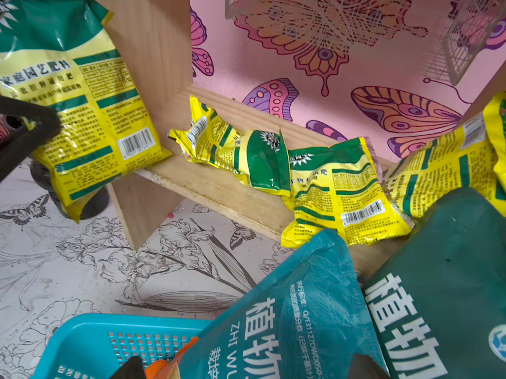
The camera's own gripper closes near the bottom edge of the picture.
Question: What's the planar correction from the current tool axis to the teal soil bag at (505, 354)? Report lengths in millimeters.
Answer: 139 mm to the right, then 35 mm down.

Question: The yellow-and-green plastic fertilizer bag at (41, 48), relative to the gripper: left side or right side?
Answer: Left.

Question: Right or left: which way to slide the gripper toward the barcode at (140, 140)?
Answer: Left.

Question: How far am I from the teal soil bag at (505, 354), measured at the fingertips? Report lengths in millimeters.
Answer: Around 148 mm.

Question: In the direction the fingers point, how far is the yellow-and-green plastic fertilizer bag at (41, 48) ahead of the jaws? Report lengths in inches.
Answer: Around 6.1 in.

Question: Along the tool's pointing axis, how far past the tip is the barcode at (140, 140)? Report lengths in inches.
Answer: Around 7.6 in.

